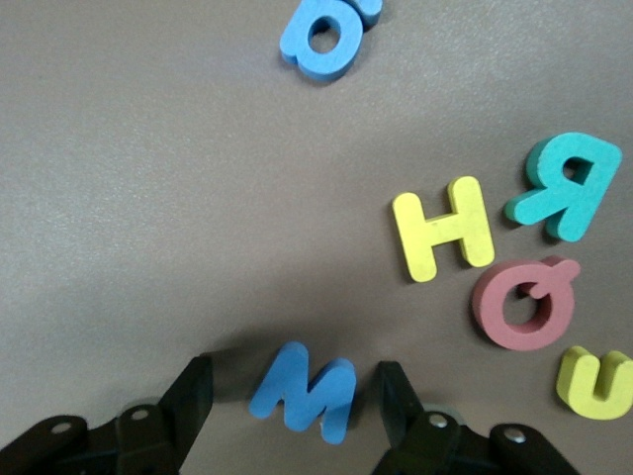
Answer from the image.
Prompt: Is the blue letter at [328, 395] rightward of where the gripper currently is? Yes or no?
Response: yes

